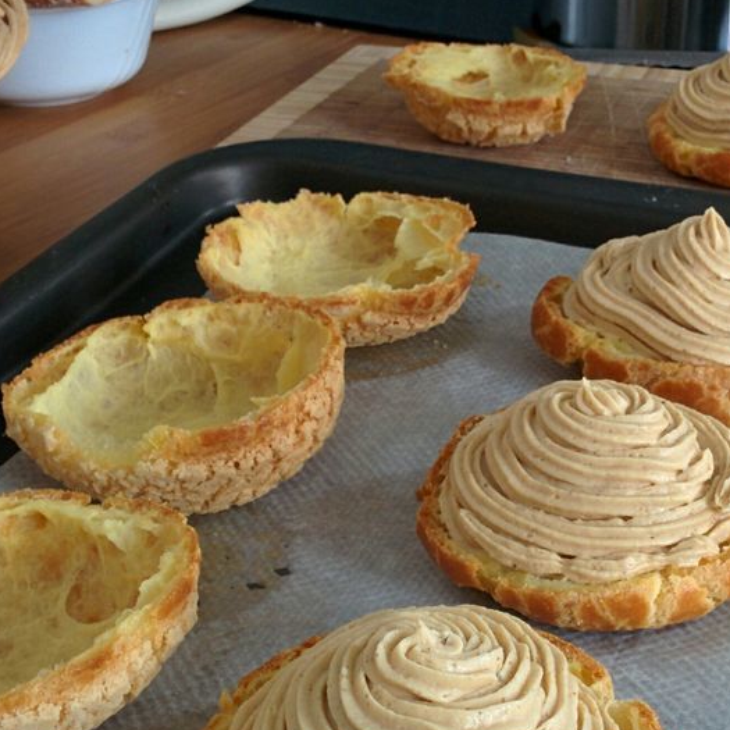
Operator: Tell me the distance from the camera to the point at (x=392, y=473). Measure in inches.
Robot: 20.5 inches.
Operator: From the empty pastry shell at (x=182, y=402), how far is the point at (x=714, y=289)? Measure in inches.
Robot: 4.9 inches.
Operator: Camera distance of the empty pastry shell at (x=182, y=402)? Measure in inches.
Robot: 21.1 inches.
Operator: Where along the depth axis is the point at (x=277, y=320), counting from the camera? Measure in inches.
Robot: 21.3 inches.
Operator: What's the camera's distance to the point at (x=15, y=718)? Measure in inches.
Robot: 17.1 inches.
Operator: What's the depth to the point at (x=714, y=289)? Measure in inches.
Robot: 21.1 inches.
